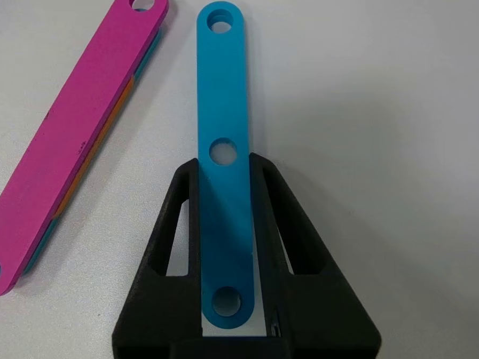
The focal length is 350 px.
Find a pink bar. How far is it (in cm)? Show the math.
Location: (57, 150)
Edge pixels: (40, 125), (88, 151)
Apparent size = sqrt((88 - 40)^2 + (151 - 125)^2) = 55 px
Real size ≈ 2.0 cm
Distance from the camera = focal length * real size / apparent size = 350 * 2.0 / 55 = 12.7 cm
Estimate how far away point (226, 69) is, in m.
0.128
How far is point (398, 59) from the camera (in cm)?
13.1
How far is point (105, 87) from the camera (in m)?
0.125
